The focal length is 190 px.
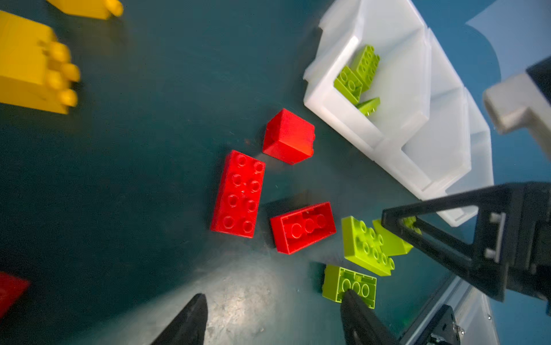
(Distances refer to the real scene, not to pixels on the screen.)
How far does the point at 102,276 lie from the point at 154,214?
0.044 m

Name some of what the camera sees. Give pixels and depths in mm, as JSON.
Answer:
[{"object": "dark mat", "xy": [119, 179], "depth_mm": 133}, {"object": "white containers", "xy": [336, 107], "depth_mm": 197}]

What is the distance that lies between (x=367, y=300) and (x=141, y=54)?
12.08 inches

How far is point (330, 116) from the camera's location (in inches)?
7.84

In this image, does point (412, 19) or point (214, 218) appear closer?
point (214, 218)

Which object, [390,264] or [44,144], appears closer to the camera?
[44,144]

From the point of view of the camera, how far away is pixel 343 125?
20.7 cm

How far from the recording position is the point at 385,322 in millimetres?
257

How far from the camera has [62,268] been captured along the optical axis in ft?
0.375

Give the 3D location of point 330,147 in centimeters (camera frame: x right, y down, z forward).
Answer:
(7.5, -4.7, 24.6)

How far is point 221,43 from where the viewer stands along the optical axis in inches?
7.35

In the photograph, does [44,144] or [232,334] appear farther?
[232,334]

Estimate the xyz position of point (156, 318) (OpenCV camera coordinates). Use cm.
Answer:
(-8.0, 8.5, 13.4)

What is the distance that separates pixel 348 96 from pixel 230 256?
0.720 ft

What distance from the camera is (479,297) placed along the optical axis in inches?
16.69

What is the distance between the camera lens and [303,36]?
24.6cm

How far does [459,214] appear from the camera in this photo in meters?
0.323

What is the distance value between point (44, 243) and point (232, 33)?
214 millimetres
